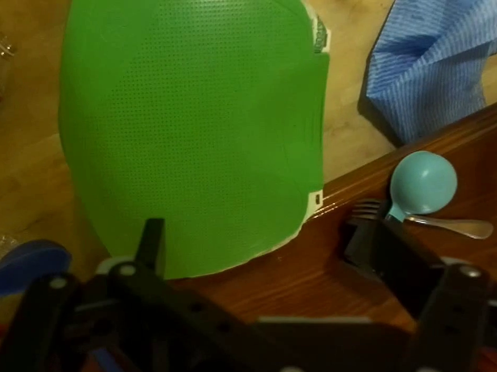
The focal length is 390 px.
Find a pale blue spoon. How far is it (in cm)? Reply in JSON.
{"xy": [422, 181], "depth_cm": 41.4}
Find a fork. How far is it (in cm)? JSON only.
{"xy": [460, 226], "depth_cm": 46.6}
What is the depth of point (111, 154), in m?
0.304
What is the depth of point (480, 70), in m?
0.544
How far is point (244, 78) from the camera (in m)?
0.297
